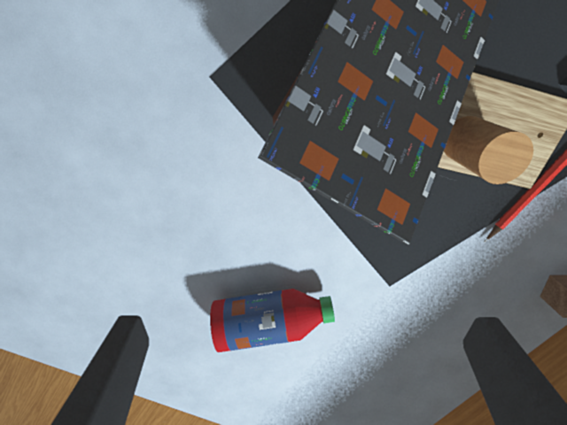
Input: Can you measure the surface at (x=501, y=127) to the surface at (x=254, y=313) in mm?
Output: 292
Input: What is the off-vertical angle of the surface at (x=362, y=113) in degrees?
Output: 56
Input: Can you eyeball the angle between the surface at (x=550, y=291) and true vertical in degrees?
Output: 0
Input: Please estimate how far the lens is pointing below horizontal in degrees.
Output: 63
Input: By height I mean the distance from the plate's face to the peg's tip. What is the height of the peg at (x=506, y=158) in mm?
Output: 63
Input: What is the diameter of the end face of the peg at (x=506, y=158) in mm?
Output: 44
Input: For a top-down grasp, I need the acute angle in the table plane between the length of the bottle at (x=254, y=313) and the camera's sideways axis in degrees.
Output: 8
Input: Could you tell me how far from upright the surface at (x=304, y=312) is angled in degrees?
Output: 38
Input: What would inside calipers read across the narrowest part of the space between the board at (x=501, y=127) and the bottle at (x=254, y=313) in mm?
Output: 178
